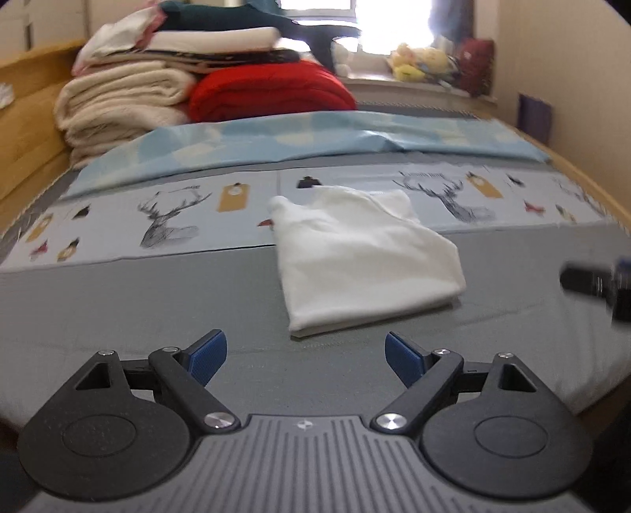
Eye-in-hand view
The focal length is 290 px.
[INFO] pixel (373, 388)–the bed at (118, 308) distance (m): 0.381
[INFO] the bed at (118, 308) vs pixel (249, 193) closest: bed at (118, 308)
[INFO] pixel (83, 96)–pixel (513, 154) distance (m): 1.664
[INFO] pixel (111, 235) depth estimate (m): 0.539
[INFO] pixel (83, 96) camera depth (m): 0.755
[INFO] straight-line distance pixel (111, 235) to pixel (451, 80) (m): 1.799
